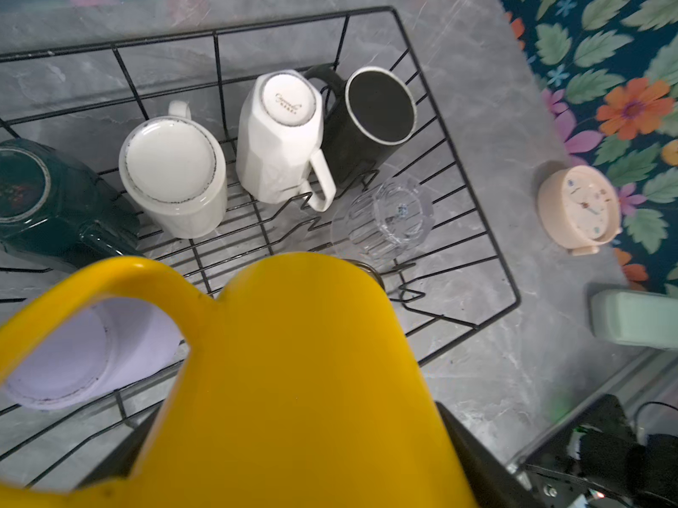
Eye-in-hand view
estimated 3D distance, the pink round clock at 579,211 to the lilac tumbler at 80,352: 0.65 metres
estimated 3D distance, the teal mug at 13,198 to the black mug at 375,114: 0.28 metres
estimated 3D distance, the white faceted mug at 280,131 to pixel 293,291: 0.18 metres
